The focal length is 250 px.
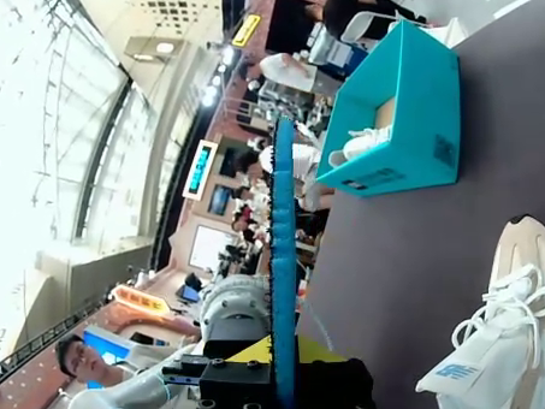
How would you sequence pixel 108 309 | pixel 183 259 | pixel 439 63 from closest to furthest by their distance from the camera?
pixel 439 63 < pixel 108 309 < pixel 183 259

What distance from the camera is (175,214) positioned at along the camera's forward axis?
7.04 metres

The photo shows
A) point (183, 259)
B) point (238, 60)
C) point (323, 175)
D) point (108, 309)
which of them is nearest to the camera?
point (323, 175)

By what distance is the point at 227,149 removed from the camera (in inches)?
267.58

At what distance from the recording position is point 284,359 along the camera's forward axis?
6.8 cm

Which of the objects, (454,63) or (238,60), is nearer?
(454,63)

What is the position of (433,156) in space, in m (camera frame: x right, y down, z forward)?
(0.236, -0.080, 0.318)

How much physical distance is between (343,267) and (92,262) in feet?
19.54

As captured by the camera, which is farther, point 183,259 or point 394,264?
point 183,259

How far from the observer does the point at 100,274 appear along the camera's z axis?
491.4 cm

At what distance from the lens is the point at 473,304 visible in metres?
0.23

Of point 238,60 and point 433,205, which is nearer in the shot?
point 433,205

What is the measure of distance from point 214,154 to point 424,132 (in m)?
6.88

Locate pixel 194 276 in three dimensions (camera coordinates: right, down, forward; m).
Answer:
(-1.010, 0.887, 3.036)

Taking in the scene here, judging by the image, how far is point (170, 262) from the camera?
21.762 ft

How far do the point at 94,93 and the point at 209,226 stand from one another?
15.481 ft

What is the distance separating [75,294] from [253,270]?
428.2cm

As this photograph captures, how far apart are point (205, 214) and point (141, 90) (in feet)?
12.90

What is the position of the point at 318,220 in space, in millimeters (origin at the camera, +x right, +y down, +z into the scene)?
(486, 169, 2665)

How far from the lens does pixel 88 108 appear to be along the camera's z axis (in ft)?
14.40

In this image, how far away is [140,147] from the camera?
6.01m

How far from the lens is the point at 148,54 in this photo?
5298 millimetres

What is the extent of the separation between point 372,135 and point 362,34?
1916 millimetres
